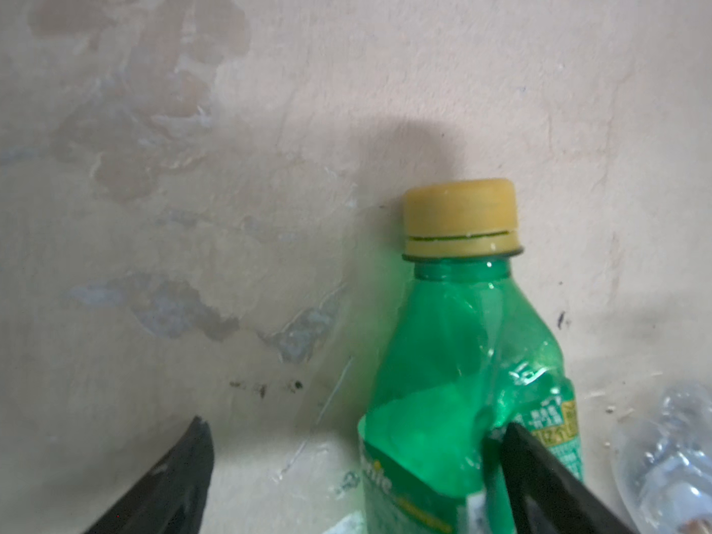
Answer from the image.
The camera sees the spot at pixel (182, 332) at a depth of 9.7 cm.
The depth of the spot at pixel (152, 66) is 8.4 cm.
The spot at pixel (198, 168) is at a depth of 9.1 cm.
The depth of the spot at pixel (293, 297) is 10.3 cm.
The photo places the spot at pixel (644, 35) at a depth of 12.1 cm.
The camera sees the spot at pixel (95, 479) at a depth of 9.8 cm.
